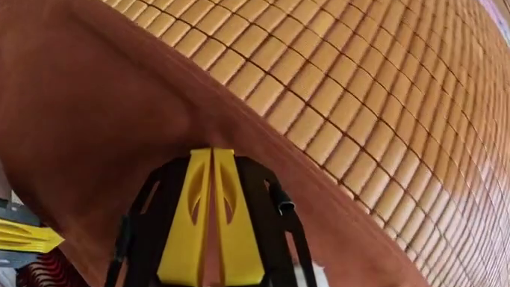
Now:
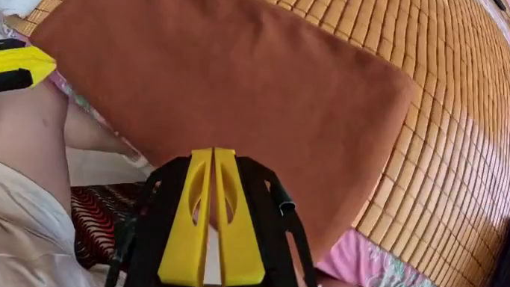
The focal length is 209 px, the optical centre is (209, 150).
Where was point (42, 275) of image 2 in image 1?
moved
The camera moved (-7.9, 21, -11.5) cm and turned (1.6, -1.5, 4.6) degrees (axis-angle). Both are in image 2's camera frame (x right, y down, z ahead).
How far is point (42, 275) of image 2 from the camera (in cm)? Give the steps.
Match in image 1: it moved, so can't triangulate
Depth by eye ~ 17.6 cm
